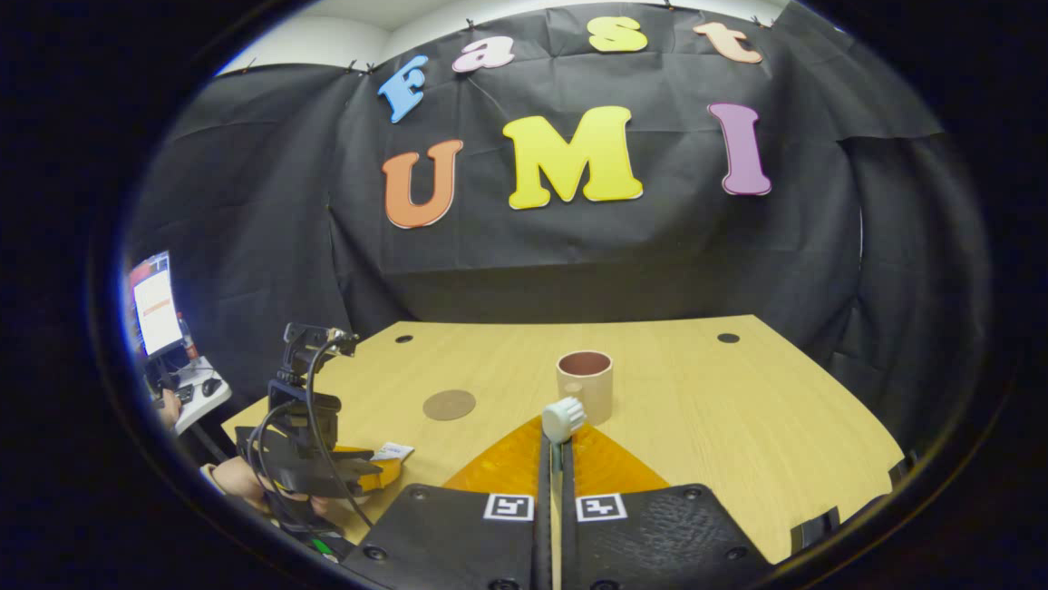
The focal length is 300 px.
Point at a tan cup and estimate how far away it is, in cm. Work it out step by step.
Position in the image: (583, 366)
Opposite edges: (558, 388), (612, 388)
Span in the image = 612 - 558 = 54 px
Real span ~ 7.0 cm
Depth = focal length * real span / span in the image = 300 * 7.0 / 54 = 38.9 cm
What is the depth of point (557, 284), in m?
0.768
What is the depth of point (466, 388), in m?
0.524
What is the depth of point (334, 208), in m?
0.757
